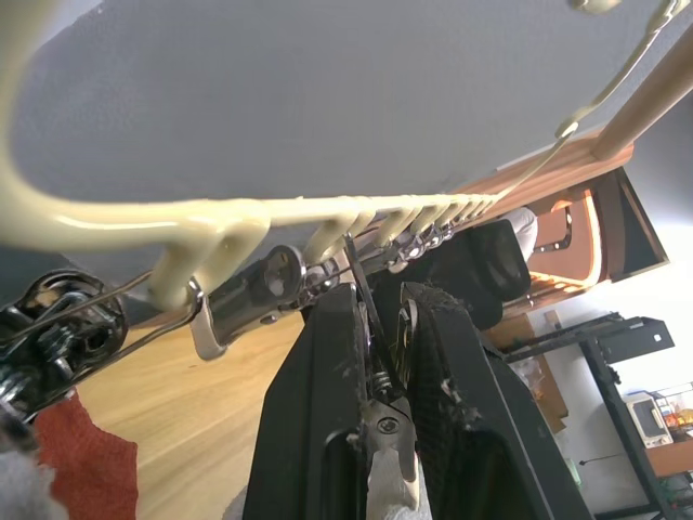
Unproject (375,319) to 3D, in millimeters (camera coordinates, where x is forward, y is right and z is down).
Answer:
(95, 8, 14)

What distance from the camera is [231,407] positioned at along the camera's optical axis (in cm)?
41.7

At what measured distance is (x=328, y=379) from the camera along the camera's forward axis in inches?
2.56

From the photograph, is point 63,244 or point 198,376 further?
point 198,376

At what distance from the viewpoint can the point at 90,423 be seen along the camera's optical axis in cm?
27.5

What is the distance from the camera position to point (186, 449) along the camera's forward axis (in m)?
0.341

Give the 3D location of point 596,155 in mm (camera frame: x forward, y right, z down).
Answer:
(419, 257, -102)

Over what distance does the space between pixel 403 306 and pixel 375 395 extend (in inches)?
0.78

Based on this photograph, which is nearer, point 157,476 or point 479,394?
point 479,394

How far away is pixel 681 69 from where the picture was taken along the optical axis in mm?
291

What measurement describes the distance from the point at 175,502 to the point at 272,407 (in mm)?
310

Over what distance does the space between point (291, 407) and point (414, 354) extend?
0.027 metres

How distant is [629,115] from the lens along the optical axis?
1.213 ft

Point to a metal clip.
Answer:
[374, 385]

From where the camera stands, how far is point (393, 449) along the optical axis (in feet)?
0.284

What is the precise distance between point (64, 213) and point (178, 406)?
0.335 meters

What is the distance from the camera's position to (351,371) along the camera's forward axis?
66 millimetres

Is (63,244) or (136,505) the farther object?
(136,505)
